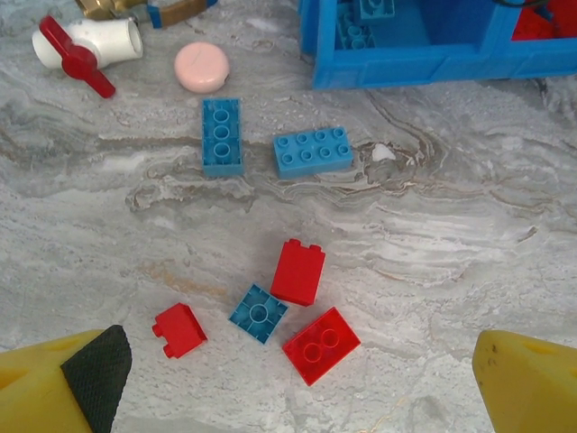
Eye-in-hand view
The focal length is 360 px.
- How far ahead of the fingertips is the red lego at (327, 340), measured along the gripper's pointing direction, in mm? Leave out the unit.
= 121
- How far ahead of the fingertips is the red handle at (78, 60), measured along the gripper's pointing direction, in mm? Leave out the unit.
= 232
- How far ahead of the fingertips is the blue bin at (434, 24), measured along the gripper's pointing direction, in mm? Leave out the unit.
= 344
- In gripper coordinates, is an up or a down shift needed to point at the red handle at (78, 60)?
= up
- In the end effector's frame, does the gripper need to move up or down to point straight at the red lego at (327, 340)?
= down
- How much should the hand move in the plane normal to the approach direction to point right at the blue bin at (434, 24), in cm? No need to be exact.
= right 14, up 9
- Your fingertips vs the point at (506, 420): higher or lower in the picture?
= higher
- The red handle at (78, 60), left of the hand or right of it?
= left
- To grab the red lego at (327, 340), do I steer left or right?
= right
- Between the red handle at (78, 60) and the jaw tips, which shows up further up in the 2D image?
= the red handle at (78, 60)
